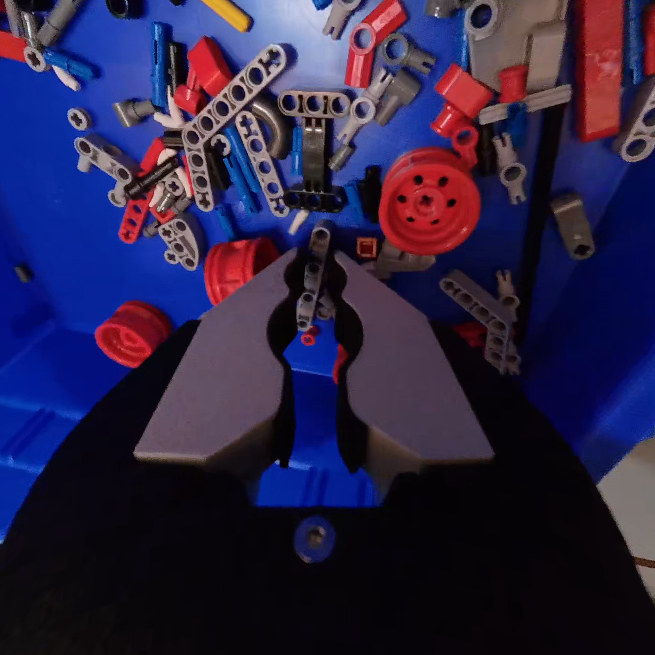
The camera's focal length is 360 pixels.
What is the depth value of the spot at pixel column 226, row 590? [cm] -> Looks like 5 cm.
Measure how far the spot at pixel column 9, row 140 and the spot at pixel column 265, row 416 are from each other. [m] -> Best guess: 0.17 m.
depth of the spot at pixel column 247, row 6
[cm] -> Its depth is about 10 cm.
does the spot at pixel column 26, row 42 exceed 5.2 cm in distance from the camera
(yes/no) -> yes
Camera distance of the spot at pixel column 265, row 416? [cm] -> It's 7 cm away.
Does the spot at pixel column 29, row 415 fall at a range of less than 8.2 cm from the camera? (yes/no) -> no
